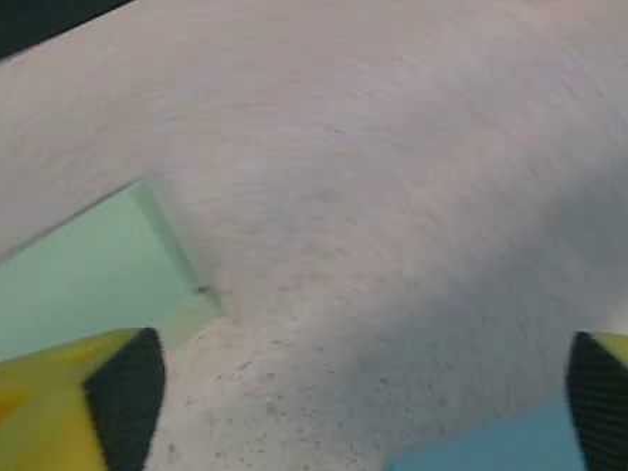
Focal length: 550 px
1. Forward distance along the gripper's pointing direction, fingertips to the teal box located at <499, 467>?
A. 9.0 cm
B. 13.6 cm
B. 13.6 cm
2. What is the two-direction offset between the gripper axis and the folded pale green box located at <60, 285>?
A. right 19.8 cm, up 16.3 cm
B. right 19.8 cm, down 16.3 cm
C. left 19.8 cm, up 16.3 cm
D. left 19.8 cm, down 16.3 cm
D. left 19.8 cm, down 16.3 cm
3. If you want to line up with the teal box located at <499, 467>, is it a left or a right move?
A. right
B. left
A. right
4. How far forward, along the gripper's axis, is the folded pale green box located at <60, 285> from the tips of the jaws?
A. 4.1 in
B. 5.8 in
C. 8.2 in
C. 8.2 in
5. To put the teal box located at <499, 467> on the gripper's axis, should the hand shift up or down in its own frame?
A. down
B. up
A. down
